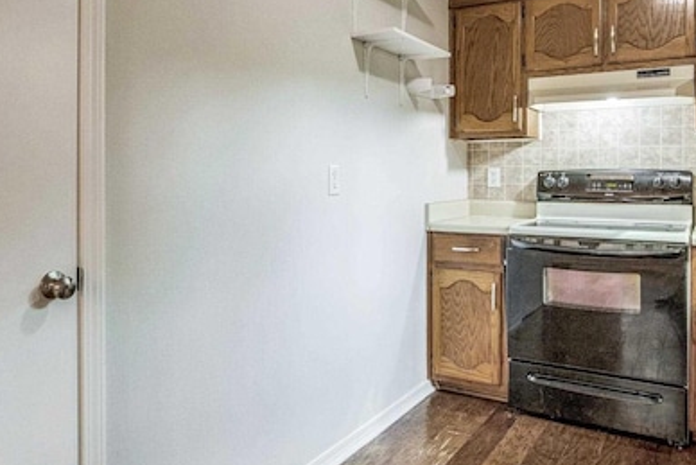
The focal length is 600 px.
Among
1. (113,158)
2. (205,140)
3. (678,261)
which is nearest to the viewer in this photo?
(113,158)

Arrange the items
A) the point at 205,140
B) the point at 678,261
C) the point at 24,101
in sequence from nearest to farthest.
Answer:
1. the point at 24,101
2. the point at 205,140
3. the point at 678,261

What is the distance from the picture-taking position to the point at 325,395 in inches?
93.8

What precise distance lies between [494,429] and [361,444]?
64 centimetres

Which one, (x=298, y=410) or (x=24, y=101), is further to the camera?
(x=298, y=410)

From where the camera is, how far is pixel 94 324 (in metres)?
1.42

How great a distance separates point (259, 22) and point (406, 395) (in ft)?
6.42

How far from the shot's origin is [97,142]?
1377mm

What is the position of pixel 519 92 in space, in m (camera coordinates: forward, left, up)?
(3.20, -0.92, 0.76)

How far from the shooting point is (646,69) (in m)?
2.91

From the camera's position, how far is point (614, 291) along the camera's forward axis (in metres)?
2.75

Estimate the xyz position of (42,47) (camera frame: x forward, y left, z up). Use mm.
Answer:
(1252, 675, 407)

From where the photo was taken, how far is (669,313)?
105 inches

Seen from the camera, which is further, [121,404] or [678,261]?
[678,261]

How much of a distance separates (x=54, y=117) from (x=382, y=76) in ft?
5.58

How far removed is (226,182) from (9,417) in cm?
85

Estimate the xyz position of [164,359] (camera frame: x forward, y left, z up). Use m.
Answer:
(1.65, 0.51, -0.35)

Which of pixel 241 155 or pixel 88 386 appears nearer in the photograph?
pixel 88 386

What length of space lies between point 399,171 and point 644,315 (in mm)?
1250

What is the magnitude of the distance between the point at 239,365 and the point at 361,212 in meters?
0.93

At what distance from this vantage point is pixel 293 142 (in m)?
2.10

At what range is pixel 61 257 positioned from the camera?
1.34 m

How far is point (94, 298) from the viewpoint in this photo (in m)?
1.41
